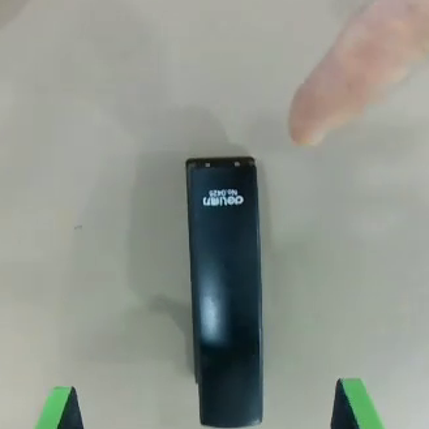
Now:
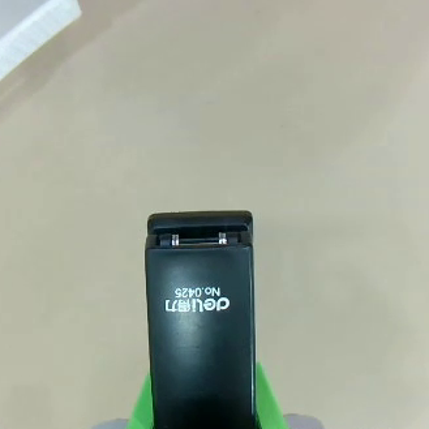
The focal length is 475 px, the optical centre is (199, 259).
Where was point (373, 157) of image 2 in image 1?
[351, 256]
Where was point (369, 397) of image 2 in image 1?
out of view
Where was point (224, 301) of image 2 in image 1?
moved
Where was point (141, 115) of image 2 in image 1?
out of view
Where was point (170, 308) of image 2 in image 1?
moved
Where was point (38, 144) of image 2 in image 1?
out of view
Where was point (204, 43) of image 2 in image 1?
[43, 131]
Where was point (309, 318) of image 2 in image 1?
out of view
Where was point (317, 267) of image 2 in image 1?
[282, 420]
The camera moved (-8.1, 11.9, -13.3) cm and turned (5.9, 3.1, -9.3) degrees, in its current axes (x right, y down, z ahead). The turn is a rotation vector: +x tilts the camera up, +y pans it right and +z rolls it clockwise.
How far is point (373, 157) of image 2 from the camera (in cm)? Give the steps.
Same point in image 1: (351, 256)
Lens distortion: too large to triangulate
Estimated depth ≈ 36.9 cm
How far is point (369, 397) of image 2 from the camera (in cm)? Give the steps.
Same point in image 1: out of view, so can't triangulate
Estimated depth ≈ 41.2 cm
